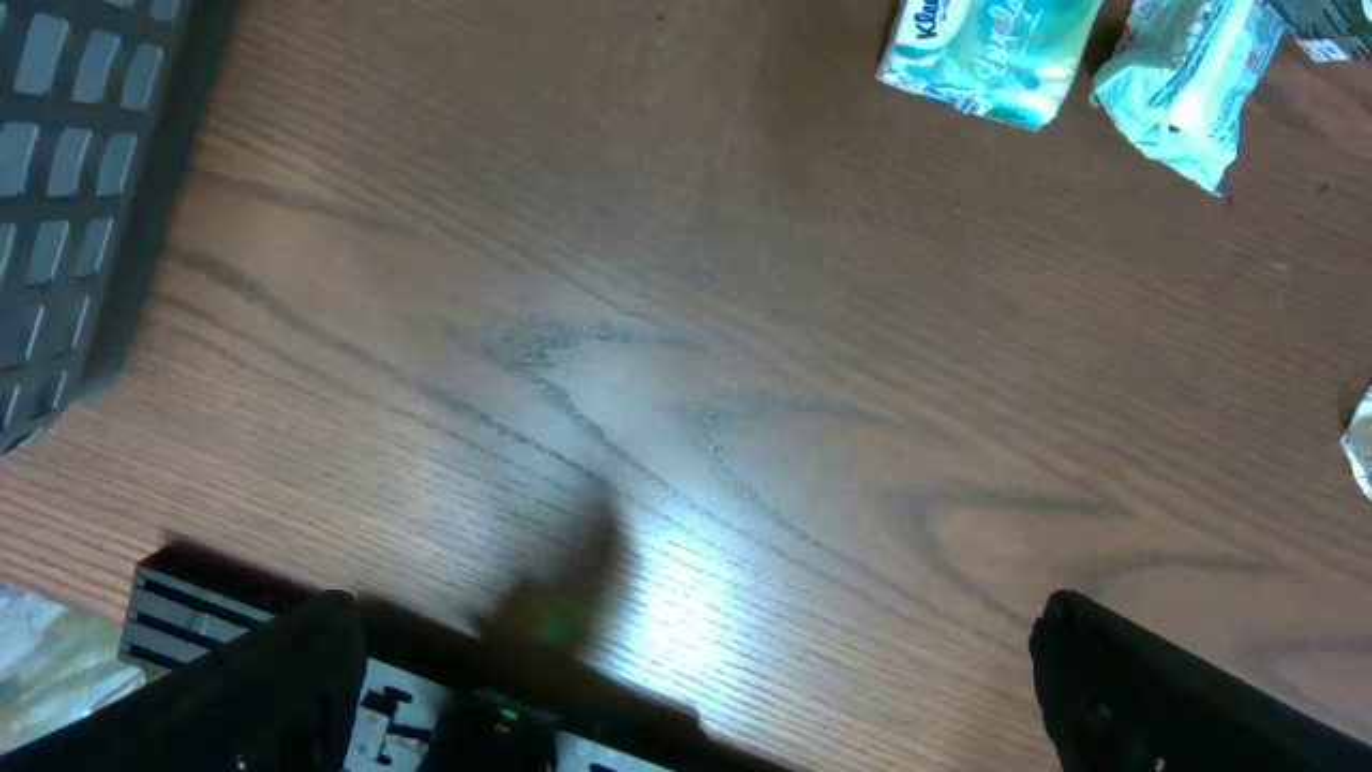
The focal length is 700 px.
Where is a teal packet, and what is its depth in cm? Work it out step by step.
Pixel: (1180, 76)
Edge pixels: (1122, 37), (1244, 101)
Apparent span = √((1244 - 1122)² + (101 - 37)²) = 138 px
Actual span ≈ 5.1 cm
Distance = focal length · actual span / apparent span = 700 · 5.1 / 138 = 25.9 cm
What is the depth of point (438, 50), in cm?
30.7
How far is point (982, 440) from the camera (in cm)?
33.5
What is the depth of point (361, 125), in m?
0.314
